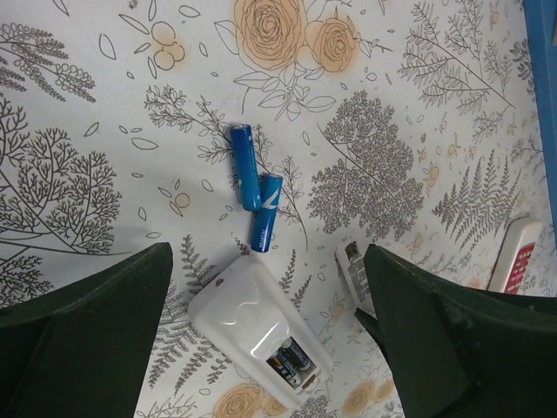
distance between the spot at (358, 115) and the spot at (117, 391) (cm): 18
distance the spot at (250, 171) to the spot at (122, 251) (cm): 7
range delta the spot at (287, 232) minus the spot at (97, 360) (cm): 12
depth order the spot at (117, 391) vs the spot at (358, 115) - farther: spot at (358, 115)
camera range to the spot at (137, 111) (cm): 14
depth reading for the spot at (122, 251) (cm): 16
